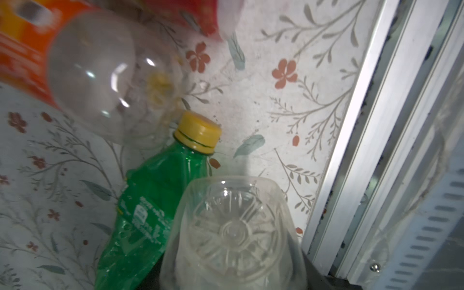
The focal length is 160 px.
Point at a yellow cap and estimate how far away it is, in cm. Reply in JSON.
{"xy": [199, 133], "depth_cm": 10.5}
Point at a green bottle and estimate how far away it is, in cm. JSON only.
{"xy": [158, 181], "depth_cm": 11.4}
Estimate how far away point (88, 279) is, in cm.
20.2
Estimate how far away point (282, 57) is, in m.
0.115
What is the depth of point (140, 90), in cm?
8.2
